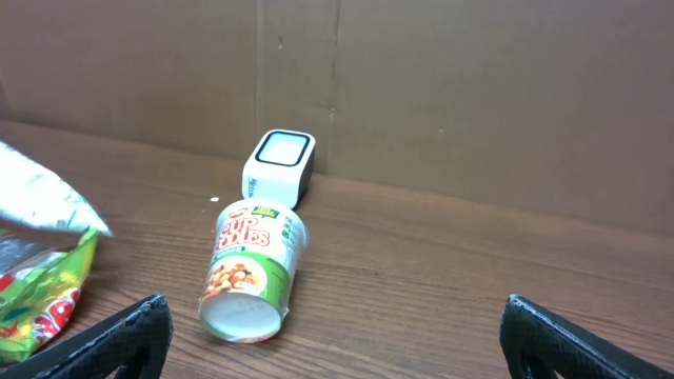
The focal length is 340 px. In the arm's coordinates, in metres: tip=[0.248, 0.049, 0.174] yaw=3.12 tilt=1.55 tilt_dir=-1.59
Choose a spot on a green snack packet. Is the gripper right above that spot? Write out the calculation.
Green snack packet: at (45, 275)
Spot straight below the gripper: below the image
Error right in the image ~ -0.234 m
Error up in the image ~ 0.154 m
Image right, in the arm's axes = (cos(yaw), sin(yaw)) = (cos(3.12), sin(3.12)) = (-1.000, 0.022)
Image up, in the arm's axes = (-sin(yaw), cos(yaw)) = (-0.022, -1.000)
Move = error right * image right + error up * image up = -0.234 * (-1.000, 0.022) + 0.154 * (-0.022, -1.000) = (0.231, -0.159) m
Goal = tip + move = (0.248, 0.049) + (0.231, -0.159) = (0.479, -0.110) m
Length of the move = sqrt(0.231**2 + (-0.159)**2) = 0.280 m
Lined up (within 0.02 m)? 0.280 >= 0.02, so no
